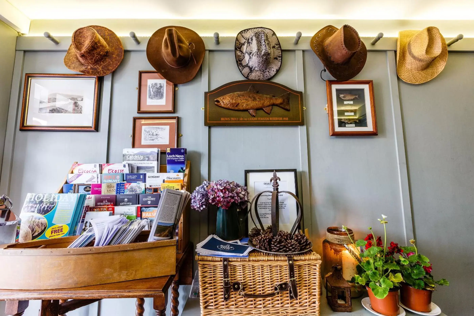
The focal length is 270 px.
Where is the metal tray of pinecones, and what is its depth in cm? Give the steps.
Location: (278, 241)
Opposite edges: (248, 237), (312, 246)
Size in pixels = √((312 − 248)² + (246 − 237)²) = 65 px
Actual size ≈ 28.6 cm
Depth = focal length × actual size ÷ size in pixels = 270 × 28.6 ÷ 65 = 118.8 cm
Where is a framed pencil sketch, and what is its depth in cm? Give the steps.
Location: (60, 102)
Opposite edges: (22, 104), (97, 102)
Size in pixels = √((97 − 22)² + (104 − 102)²) = 75 px
Actual size ≈ 46.2 cm
Depth = focal length × actual size ÷ size in pixels = 270 × 46.2 ÷ 75 = 166.3 cm
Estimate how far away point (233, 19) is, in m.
1.728
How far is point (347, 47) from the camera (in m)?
1.486
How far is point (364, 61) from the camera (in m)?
1.626
